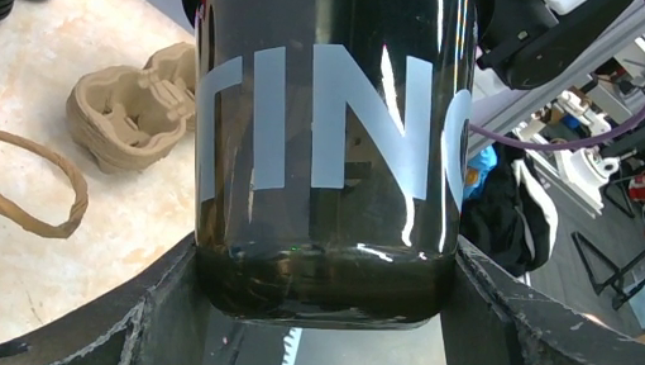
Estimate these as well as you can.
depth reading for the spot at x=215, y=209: 12.6 cm
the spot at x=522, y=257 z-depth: 97.3 cm
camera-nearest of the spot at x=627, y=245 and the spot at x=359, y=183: the spot at x=359, y=183
